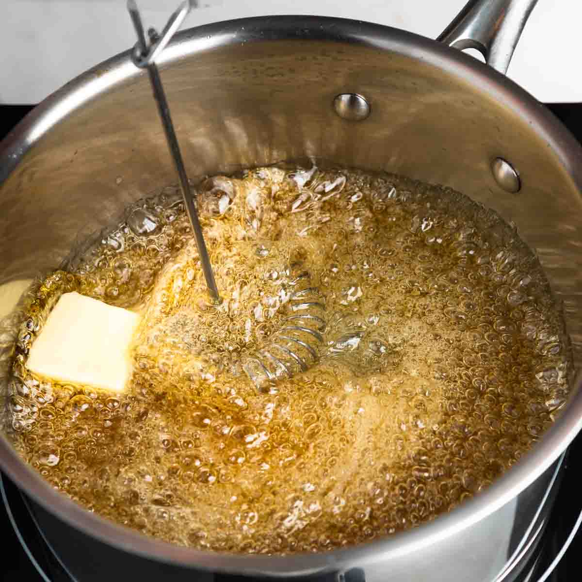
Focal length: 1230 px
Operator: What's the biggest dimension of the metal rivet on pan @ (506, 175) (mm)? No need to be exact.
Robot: 12
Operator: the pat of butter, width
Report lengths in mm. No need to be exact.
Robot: 31
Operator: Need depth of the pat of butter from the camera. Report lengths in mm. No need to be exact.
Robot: 377
